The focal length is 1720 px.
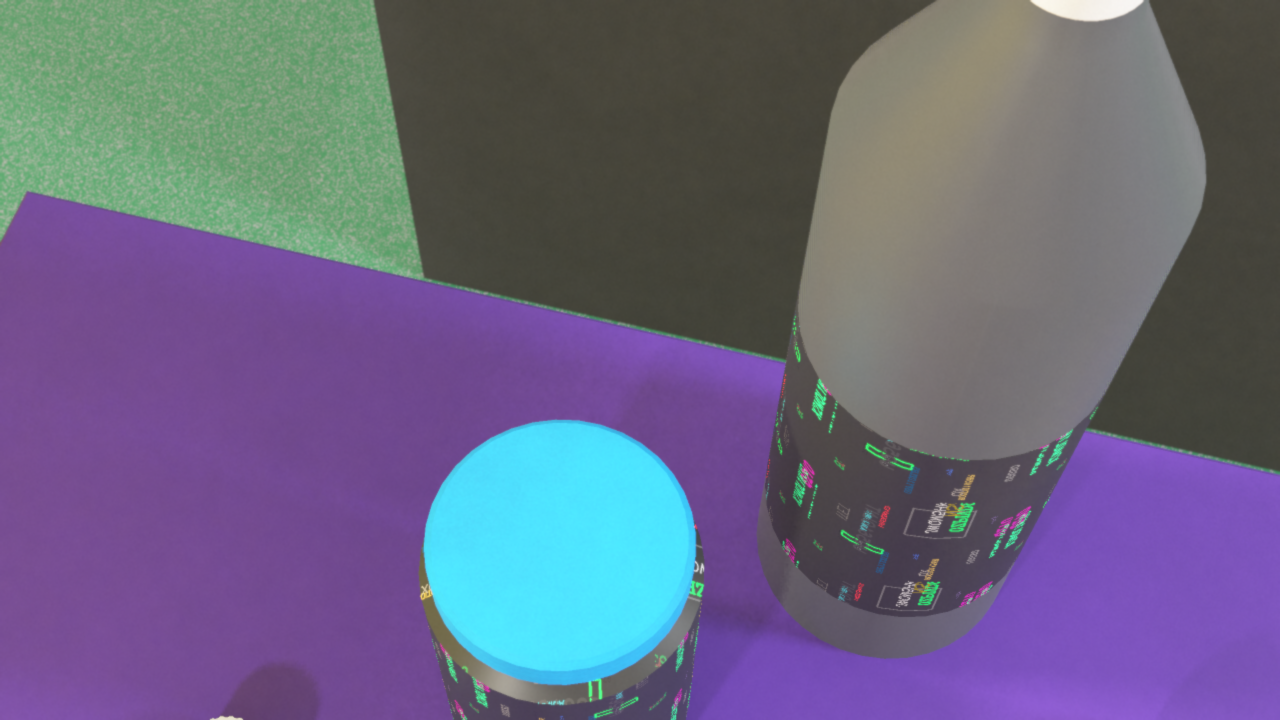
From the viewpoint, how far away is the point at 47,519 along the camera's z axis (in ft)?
1.986

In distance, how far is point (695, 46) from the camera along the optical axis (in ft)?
3.433

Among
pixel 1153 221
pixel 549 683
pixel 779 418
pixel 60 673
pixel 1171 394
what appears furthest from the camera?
pixel 1171 394

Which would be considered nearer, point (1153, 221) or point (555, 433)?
point (1153, 221)

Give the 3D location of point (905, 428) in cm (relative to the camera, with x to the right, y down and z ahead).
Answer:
(6.8, 1.8, 44.3)

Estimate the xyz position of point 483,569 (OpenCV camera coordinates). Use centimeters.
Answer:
(-4.1, 5.6, 45.6)

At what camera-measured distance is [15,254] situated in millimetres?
659

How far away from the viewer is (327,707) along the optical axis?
1.882 ft

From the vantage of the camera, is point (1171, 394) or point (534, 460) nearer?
point (534, 460)

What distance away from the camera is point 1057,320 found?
38.7 centimetres

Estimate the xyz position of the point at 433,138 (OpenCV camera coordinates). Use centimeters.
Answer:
(-14.4, -15.5, 120.3)

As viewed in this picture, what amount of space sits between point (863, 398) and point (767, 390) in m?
0.191

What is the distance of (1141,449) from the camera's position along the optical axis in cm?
62.5

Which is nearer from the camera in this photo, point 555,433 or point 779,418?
point 555,433

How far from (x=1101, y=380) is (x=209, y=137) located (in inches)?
44.52

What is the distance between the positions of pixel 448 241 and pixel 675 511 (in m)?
0.877

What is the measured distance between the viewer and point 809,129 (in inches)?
42.85

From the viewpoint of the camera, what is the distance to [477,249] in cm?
131.8

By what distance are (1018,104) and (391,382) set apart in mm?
330

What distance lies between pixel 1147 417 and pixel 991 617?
73.9 cm

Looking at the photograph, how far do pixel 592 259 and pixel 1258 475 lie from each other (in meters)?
0.726

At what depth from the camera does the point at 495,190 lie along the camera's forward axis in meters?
1.240

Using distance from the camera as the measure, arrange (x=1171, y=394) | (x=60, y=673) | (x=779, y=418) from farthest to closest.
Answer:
1. (x=1171, y=394)
2. (x=60, y=673)
3. (x=779, y=418)
